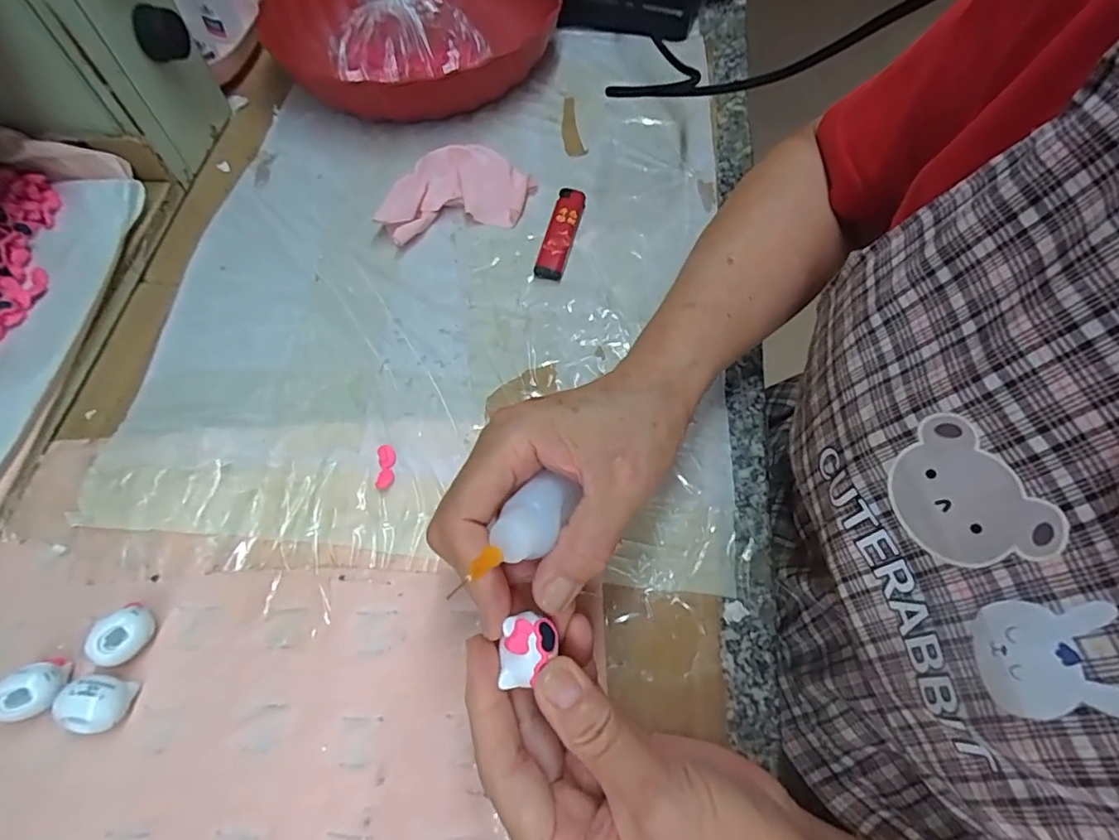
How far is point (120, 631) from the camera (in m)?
0.241
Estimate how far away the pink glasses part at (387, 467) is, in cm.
29.4
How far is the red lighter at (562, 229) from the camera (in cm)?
37.2
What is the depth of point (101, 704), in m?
0.227
